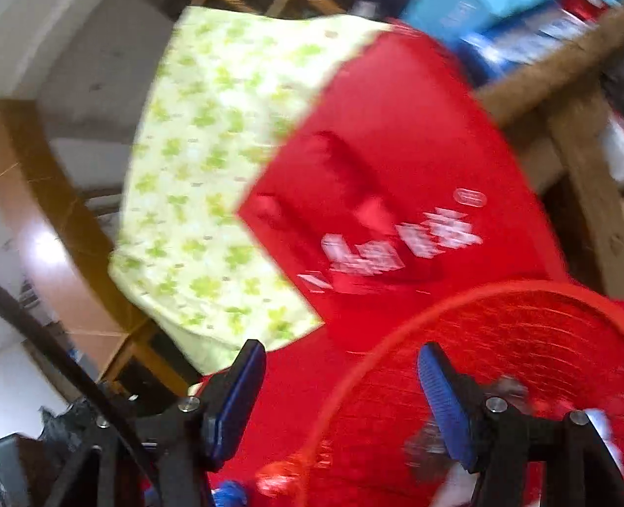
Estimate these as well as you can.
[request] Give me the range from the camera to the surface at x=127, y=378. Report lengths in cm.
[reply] ~114 cm
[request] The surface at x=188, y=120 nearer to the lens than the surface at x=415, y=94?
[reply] no
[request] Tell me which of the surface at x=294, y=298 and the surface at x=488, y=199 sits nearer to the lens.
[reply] the surface at x=488, y=199
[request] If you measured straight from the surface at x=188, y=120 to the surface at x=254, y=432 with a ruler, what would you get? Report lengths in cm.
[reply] ~113 cm
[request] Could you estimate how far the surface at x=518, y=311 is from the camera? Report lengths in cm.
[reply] ~18 cm
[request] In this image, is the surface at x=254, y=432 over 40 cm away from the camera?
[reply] yes
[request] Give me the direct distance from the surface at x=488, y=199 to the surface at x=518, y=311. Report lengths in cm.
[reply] ~9 cm
